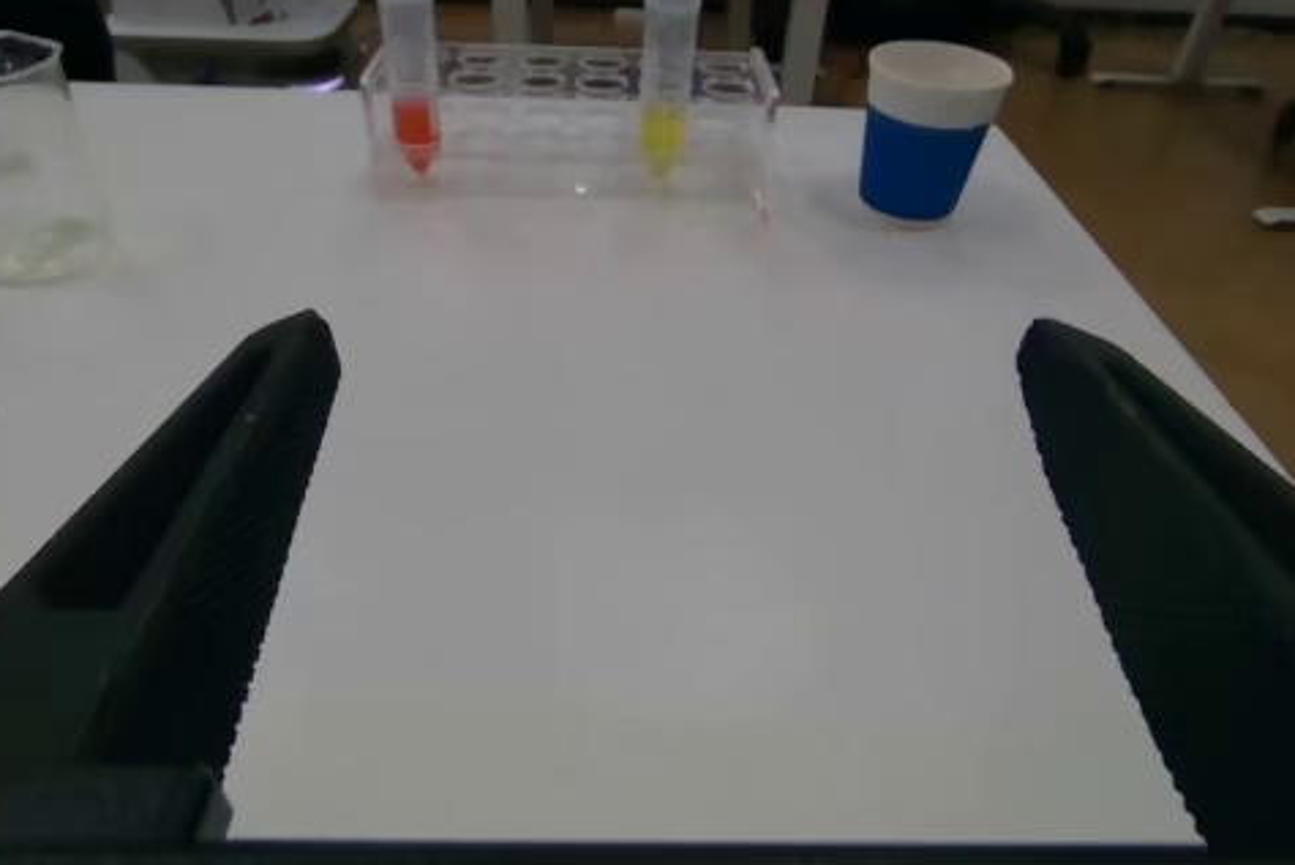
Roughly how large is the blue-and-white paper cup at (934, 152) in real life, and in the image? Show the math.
Real size ≈ 10.6 cm
Endpoints: (929, 223), (943, 44)
Size in the image = sqrt((943 - 929)^2 + (223 - 44)^2) = 180 px
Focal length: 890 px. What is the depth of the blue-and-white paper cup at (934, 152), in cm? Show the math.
Distance from the camera = focal length * real size / size in the image = 890 * 10.6 / 180 = 52.4 cm
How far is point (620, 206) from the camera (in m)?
0.544
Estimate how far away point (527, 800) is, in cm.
26.0
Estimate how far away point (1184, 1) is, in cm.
333.5
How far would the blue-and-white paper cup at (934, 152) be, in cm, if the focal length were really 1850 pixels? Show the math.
Distance from the camera = focal length * real size / size in the image = 1850 * 10.6 / 180 = 108.9 cm
